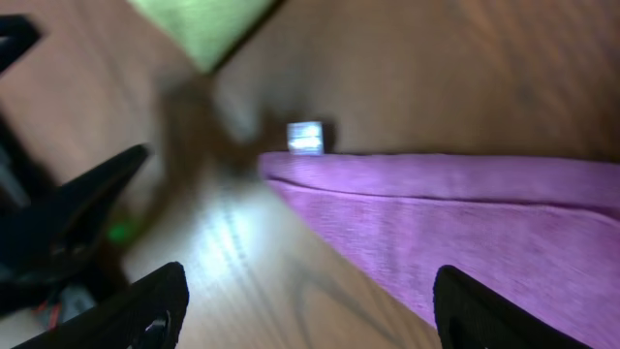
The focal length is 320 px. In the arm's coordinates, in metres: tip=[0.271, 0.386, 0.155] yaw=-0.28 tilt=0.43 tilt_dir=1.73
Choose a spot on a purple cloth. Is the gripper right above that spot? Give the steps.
Purple cloth: at (509, 217)
Going straight down, the gripper lands at: (347, 208)
Error right in the image ≈ 0.120 m
Error up in the image ≈ -0.003 m
Image right, in the arm's axes = (cos(yaw), sin(yaw)) = (cos(-0.28), sin(-0.28)) = (0.961, -0.276)
Image up, in the arm's axes = (-sin(yaw), cos(yaw)) = (0.276, 0.961)
Move = error right × image right + error up × image up = 0.120 × (0.961, -0.276) + (-0.003) × (0.276, 0.961) = (0.114, -0.036) m
Goal = tip + move = (0.271, 0.386) + (0.114, -0.036) = (0.385, 0.350) m
Distance to move = √(0.114² + (-0.036)²) = 0.120 m
Lined up (within 0.02 m)? 0.120 ≥ 0.02, so no
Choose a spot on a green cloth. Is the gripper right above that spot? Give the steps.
Green cloth: at (205, 24)
Going straight down, the gripper lands at: (347, 208)
Error right in the image ≈ -0.102 m
Error up in the image ≈ 0.138 m
Image right, in the arm's axes = (cos(yaw), sin(yaw)) = (cos(-0.28), sin(-0.28)) = (0.961, -0.276)
Image up, in the arm's axes = (-sin(yaw), cos(yaw)) = (0.276, 0.961)
Move = error right × image right + error up × image up = -0.102 × (0.961, -0.276) + 0.138 × (0.276, 0.961) = (-0.060, 0.161) m
Goal = tip + move = (0.271, 0.386) + (-0.060, 0.161) = (0.211, 0.547) m
Distance to move = √((-0.060)² + 0.161²) = 0.172 m
Lined up (within 0.02 m)? 0.172 ≥ 0.02, so no
